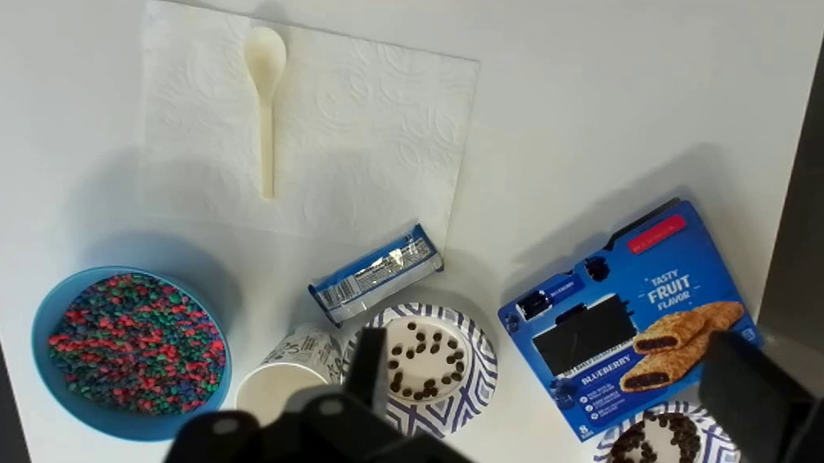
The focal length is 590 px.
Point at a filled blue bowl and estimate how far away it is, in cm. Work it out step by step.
Position in the image: (108, 425)
Opposite edges: (55, 399), (203, 304)
Span in the image = sqrt((203 - 55)^2 + (399 - 304)^2) = 176 px
Real span: about 16.2 cm
Depth = focal length * real span / span in the image = 590 * 16.2 / 176 = 54.3 cm
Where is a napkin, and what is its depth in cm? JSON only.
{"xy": [372, 136], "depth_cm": 52.2}
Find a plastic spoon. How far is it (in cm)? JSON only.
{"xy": [267, 108], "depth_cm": 50.9}
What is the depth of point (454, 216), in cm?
54.9
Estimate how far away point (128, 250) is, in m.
0.560
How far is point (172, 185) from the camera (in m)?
0.537
